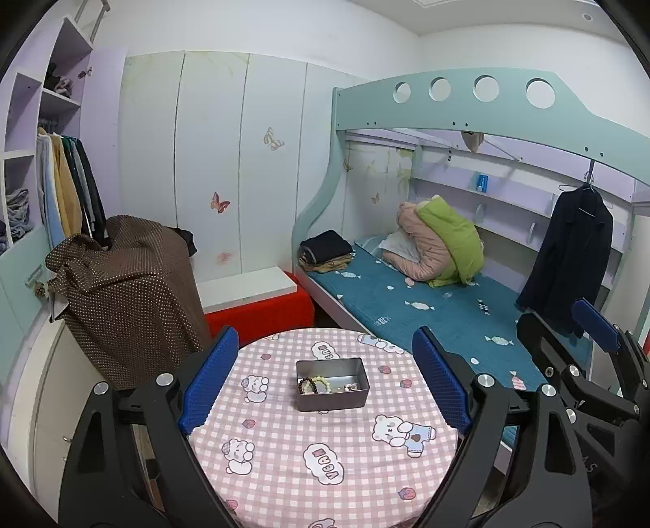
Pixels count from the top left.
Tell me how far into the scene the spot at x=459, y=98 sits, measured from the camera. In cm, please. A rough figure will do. It's roughly 75 cm from the lens.
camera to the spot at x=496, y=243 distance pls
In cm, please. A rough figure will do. It's about 158 cm away.
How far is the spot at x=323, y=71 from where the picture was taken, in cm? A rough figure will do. 135 cm.
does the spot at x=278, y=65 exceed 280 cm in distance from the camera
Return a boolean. False
